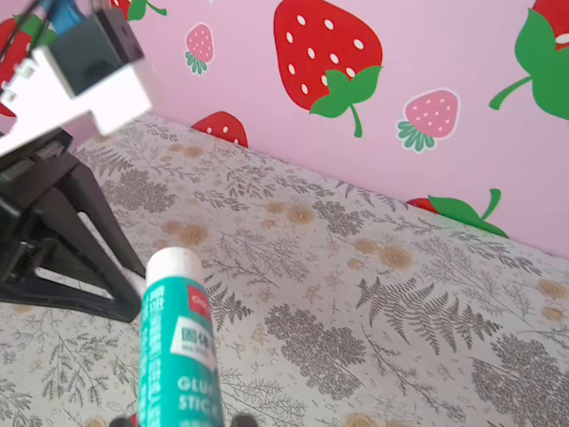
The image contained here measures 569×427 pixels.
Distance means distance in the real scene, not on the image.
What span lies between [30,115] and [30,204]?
0.123 ft

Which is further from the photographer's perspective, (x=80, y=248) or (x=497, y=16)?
(x=497, y=16)

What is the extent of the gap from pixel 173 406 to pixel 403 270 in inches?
22.37

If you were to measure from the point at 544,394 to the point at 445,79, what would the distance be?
343 millimetres

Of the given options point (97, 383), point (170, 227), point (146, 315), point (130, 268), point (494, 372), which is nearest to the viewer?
point (146, 315)

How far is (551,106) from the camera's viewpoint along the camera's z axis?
0.57 metres

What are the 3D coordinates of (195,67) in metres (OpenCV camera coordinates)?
(-0.172, -0.259, 0.802)

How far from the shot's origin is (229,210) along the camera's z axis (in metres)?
0.70

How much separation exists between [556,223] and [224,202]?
437 mm

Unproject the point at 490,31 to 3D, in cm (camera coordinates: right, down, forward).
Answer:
(22.2, -19.3, 55.7)

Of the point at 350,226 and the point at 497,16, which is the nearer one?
the point at 497,16

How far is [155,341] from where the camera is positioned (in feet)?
0.34

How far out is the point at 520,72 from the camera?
1.858ft

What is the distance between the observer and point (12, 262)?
6.89 inches

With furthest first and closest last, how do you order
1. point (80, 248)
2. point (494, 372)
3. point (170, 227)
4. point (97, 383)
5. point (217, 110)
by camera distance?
point (217, 110)
point (170, 227)
point (494, 372)
point (97, 383)
point (80, 248)

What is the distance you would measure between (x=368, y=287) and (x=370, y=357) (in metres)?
0.10

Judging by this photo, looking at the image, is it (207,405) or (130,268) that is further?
(130,268)

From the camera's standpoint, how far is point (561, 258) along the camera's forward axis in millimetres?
660

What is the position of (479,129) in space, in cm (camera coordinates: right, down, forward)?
(23.4, -10.1, 62.3)

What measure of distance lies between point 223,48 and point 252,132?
0.15 m

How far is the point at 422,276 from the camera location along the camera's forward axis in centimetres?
62.3

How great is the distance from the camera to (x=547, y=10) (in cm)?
52.3

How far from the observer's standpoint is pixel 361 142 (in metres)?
0.72
